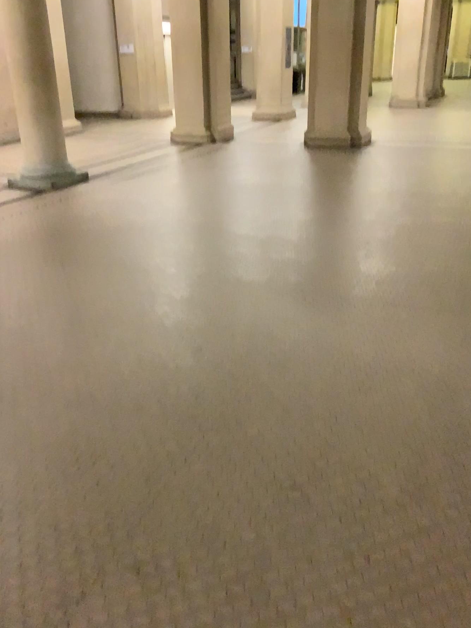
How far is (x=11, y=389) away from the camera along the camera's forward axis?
2.76m

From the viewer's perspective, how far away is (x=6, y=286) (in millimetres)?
4101

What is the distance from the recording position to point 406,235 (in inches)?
196

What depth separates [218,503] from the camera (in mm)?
2012

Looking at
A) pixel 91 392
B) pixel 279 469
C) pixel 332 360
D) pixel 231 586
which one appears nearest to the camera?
pixel 231 586

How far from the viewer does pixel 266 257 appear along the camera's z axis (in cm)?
458

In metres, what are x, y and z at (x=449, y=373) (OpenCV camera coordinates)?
(1.06, 0.30, 2.80)

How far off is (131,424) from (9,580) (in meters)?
0.84

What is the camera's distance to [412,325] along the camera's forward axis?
10.9 feet

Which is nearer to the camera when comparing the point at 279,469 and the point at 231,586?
the point at 231,586

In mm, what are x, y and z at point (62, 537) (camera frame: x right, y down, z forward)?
(-580, 748, 1882)

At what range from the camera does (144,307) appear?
3681 mm

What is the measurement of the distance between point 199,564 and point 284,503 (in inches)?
15.3

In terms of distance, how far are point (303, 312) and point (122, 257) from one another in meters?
1.80

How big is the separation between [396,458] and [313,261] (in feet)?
7.98

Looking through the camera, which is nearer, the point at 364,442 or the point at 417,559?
the point at 417,559

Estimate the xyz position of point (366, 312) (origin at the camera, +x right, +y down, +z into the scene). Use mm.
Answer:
(822, -9, 3528)

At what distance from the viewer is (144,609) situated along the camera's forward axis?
1625 mm

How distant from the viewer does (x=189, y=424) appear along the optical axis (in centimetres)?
245

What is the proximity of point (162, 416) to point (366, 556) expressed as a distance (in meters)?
1.08

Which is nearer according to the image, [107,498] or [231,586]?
[231,586]

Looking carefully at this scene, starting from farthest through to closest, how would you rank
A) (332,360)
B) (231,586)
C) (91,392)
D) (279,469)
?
(332,360) > (91,392) > (279,469) > (231,586)

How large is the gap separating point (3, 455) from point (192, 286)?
2002 mm
